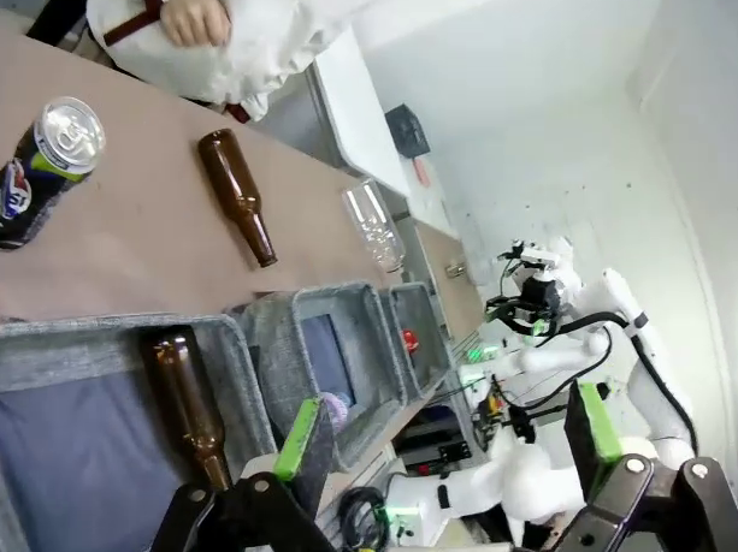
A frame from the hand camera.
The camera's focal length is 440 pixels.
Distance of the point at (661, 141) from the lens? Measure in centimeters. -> Close to 270.9 centimeters.
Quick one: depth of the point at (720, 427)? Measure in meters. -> The camera is 2.494 meters from the point at (720, 427).
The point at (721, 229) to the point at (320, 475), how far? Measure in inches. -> Close to 124.8 inches.
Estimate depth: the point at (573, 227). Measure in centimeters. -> Close to 307.0 centimeters.
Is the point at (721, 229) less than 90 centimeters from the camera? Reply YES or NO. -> NO.
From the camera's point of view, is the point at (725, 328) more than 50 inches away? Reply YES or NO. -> YES.
